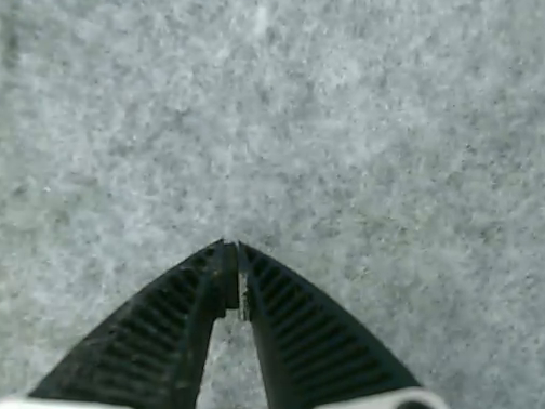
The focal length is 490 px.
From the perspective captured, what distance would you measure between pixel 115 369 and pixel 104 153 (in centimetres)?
5.5

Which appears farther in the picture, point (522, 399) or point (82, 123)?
point (522, 399)

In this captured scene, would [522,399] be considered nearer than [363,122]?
No

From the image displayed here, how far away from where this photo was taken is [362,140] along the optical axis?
12.9 cm

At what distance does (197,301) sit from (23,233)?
0.051 meters

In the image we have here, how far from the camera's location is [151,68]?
11.8 centimetres

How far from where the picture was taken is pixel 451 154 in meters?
0.133

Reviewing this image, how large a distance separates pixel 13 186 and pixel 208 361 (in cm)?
6.8

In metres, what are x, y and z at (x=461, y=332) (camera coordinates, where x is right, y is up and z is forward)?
(0.055, -0.037, 0.145)

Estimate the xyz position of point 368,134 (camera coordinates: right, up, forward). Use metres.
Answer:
(0.025, 0.018, 0.129)

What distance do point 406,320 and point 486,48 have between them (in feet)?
0.253

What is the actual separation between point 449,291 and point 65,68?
118 mm

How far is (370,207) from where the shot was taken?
0.438 feet

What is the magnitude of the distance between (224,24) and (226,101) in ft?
0.060

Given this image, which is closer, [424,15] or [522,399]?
[424,15]

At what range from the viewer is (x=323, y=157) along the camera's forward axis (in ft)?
0.423

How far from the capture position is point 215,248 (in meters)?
0.127

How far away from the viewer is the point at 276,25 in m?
0.120

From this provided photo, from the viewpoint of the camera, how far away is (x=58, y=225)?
0.124 m

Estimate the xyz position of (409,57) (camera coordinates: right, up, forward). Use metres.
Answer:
(0.035, 0.038, 0.126)

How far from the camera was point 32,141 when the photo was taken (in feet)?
0.389
